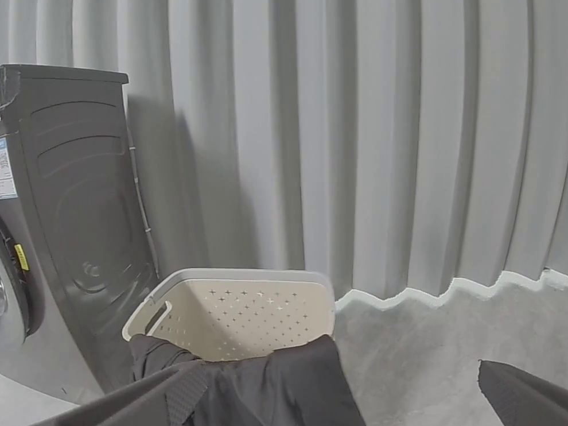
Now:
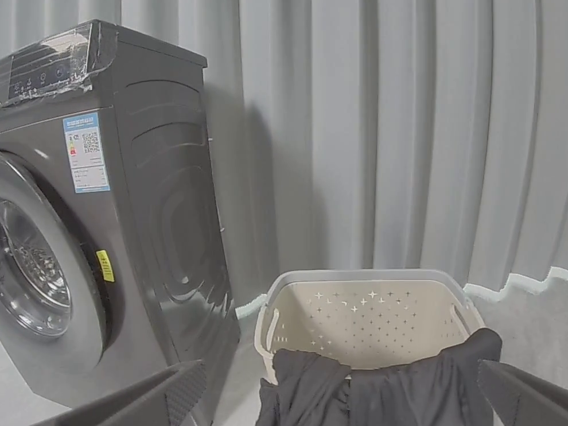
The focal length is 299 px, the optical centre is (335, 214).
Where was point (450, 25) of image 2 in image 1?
[371, 23]
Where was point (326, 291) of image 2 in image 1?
[218, 289]
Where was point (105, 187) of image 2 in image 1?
[15, 195]
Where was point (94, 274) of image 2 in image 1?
[15, 265]
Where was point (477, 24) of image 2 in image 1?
[396, 20]
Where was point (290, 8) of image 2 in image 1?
[210, 20]
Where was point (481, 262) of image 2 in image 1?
[420, 265]
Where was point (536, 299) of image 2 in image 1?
[480, 306]
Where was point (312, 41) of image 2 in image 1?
[235, 49]
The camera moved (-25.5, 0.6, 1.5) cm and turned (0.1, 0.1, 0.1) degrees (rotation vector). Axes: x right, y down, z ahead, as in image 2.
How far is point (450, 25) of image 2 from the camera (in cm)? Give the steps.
Same point in image 1: (371, 23)
Lens distortion: too large to triangulate
Estimated depth: about 80.8 cm
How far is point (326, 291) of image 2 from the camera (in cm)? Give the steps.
Same point in image 1: (218, 289)
Lens distortion: too large to triangulate
Estimated depth: about 65.3 cm
